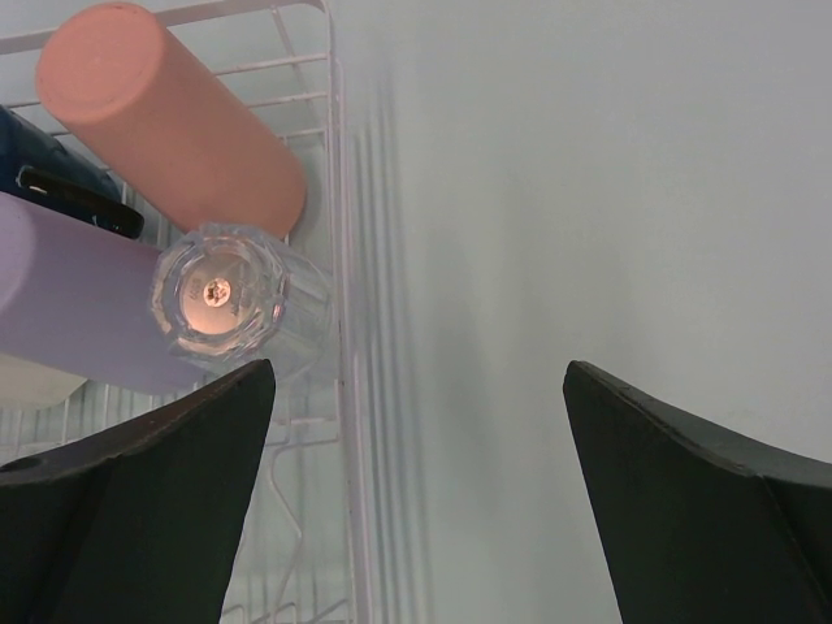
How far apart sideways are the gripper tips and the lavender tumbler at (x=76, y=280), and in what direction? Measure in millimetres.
left: 143

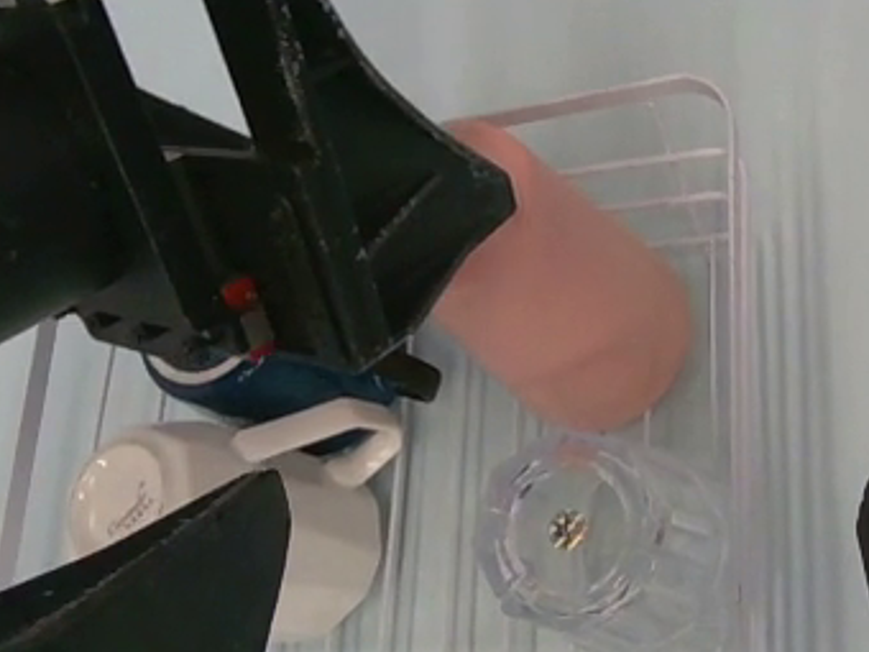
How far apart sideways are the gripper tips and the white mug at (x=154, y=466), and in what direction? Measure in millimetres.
left: 152

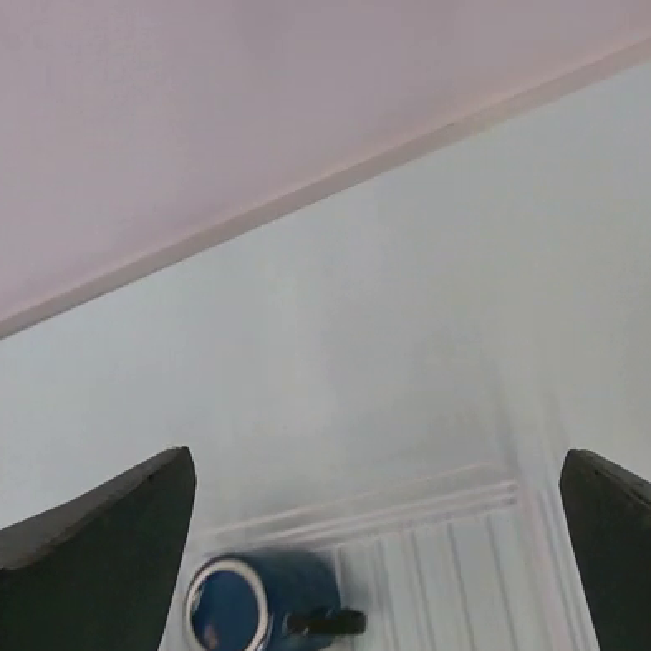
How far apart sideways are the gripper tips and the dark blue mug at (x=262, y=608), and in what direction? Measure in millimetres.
left: 78

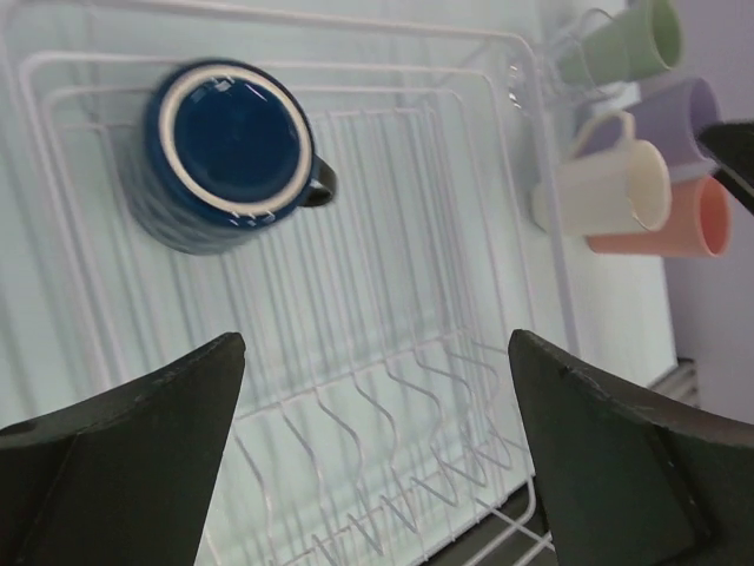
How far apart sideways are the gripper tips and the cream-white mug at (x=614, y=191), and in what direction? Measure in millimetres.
right: 211

